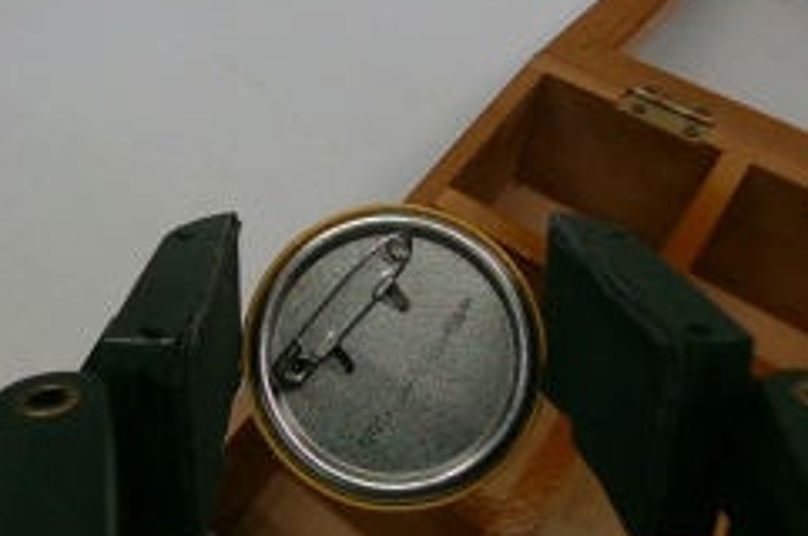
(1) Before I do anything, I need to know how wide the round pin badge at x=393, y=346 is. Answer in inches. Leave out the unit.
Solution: 1.4
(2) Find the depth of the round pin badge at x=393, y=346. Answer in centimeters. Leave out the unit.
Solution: 8.7
